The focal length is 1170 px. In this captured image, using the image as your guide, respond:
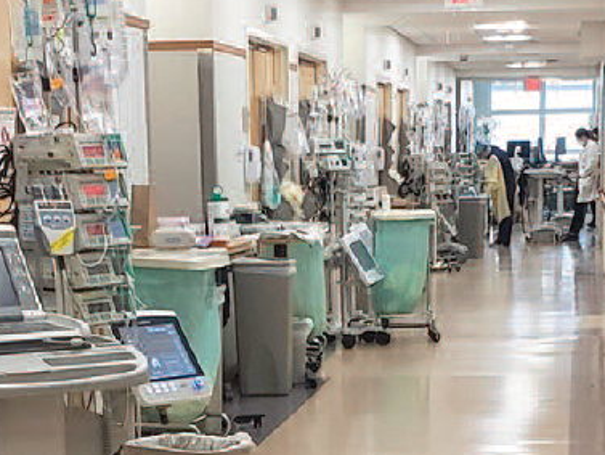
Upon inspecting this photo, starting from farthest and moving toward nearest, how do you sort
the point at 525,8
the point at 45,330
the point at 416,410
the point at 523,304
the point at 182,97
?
the point at 525,8
the point at 523,304
the point at 182,97
the point at 416,410
the point at 45,330

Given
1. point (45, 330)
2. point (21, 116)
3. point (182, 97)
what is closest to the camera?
point (45, 330)

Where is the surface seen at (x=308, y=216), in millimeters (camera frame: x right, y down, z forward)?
(55, -97, 10104)

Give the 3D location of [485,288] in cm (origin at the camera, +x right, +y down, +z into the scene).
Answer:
(177, 59, 1138)

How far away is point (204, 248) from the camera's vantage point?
19.8 feet

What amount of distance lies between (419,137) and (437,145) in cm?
132

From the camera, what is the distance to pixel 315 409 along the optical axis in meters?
6.35

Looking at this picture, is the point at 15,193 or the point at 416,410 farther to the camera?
the point at 416,410

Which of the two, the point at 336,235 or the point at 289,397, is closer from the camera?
the point at 289,397

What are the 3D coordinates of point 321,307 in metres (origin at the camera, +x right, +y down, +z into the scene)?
(0.13, 0.53, 7.66)

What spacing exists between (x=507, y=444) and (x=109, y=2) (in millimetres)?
2783

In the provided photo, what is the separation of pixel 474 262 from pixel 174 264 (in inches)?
349

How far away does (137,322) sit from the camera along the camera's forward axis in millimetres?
4589

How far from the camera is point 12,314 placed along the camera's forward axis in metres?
3.31

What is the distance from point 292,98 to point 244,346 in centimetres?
443

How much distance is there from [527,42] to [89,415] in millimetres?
16302

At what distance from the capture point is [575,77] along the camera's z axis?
26.4 metres

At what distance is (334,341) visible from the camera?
848cm

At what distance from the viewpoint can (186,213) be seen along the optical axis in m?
8.47

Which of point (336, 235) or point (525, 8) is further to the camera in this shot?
point (525, 8)

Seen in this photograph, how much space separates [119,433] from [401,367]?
429 cm

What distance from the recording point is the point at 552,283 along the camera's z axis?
11800 millimetres

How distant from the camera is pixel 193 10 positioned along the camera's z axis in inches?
330
